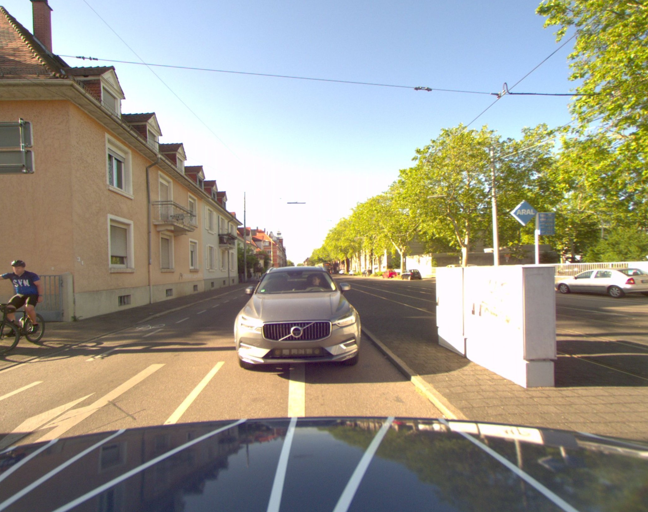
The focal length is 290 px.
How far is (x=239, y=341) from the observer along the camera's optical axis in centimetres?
389

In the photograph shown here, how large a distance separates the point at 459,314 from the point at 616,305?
484 inches

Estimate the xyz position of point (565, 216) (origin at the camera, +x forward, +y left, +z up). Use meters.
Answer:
(46.39, -34.82, 5.55)

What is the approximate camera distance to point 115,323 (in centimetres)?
883

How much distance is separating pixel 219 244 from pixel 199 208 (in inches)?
219

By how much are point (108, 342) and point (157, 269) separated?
819 centimetres

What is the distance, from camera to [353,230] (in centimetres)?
6596

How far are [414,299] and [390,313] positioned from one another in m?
4.47

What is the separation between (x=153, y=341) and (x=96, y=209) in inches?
246

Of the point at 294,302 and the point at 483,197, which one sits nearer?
the point at 294,302

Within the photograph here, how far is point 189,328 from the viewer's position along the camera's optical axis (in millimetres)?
8338

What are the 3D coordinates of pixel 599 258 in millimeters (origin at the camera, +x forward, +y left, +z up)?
(27741, -23679, -329)

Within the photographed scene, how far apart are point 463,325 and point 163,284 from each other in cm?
1473

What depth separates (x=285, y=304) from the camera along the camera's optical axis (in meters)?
4.77

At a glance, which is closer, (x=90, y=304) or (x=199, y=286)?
(x=90, y=304)

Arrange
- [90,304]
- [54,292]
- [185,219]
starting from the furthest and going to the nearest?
[185,219]
[90,304]
[54,292]

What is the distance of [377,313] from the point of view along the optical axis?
994 centimetres

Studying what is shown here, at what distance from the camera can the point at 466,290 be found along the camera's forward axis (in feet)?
14.7

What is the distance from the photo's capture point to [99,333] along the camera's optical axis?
7.57 metres

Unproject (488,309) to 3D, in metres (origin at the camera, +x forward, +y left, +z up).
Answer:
(3.97, -2.12, -0.71)

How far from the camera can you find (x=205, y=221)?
22095 millimetres

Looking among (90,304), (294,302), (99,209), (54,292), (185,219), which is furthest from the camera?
(185,219)
